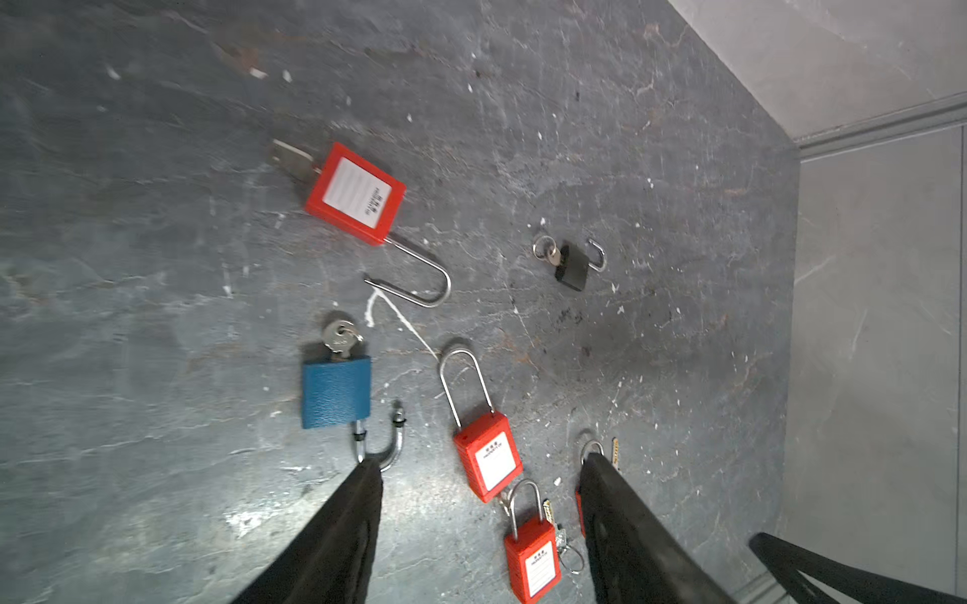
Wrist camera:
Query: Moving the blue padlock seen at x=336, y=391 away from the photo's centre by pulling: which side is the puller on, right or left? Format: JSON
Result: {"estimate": "left"}
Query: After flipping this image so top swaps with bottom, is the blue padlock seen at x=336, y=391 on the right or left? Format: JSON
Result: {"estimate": "left"}
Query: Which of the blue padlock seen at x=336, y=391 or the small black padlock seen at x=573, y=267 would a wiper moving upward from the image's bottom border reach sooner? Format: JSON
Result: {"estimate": "the blue padlock"}
